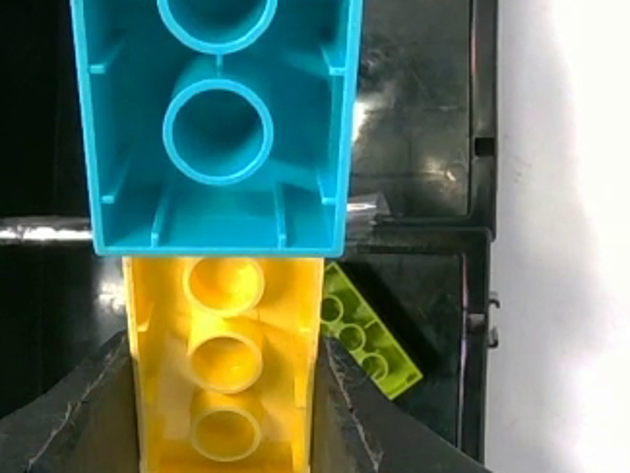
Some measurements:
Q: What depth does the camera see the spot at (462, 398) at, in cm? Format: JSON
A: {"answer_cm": 27.9}
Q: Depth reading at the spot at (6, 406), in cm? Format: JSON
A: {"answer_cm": 36.8}
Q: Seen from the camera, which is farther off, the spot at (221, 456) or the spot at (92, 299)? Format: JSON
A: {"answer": "spot at (92, 299)"}
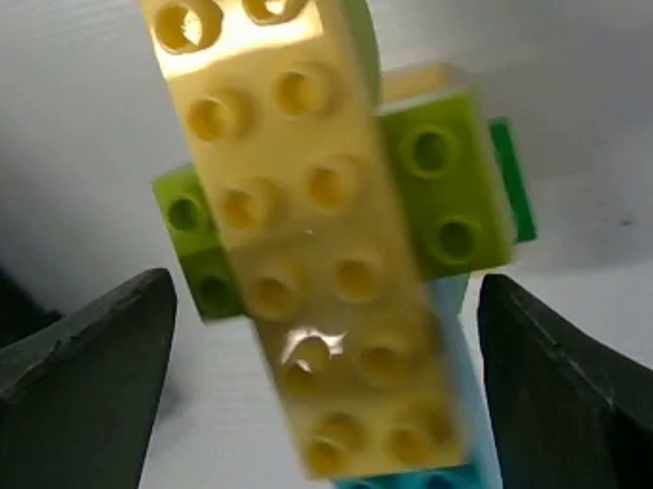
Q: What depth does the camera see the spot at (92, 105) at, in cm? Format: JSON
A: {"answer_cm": 24.8}
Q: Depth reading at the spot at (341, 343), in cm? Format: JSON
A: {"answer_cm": 13.1}
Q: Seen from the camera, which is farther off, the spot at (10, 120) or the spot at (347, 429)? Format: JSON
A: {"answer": "spot at (10, 120)"}
